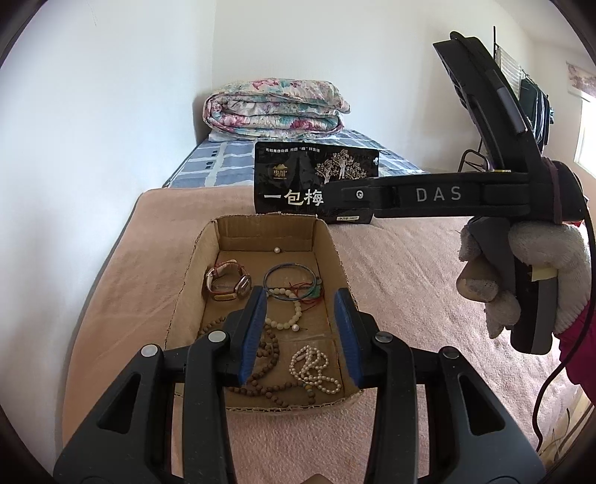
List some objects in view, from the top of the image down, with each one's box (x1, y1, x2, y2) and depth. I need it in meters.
- folded floral quilt: [203, 79, 350, 139], 0.999 m
- black snack bag: [254, 142, 379, 224], 0.404 m
- cardboard box: [166, 214, 360, 412], 0.356 m
- wristwatch: [206, 259, 251, 301], 0.275 m
- white pearl necklace: [265, 288, 302, 332], 0.254 m
- brown wooden bead necklace: [197, 316, 316, 408], 0.225 m
- white pearl necklace: [289, 345, 342, 394], 0.207 m

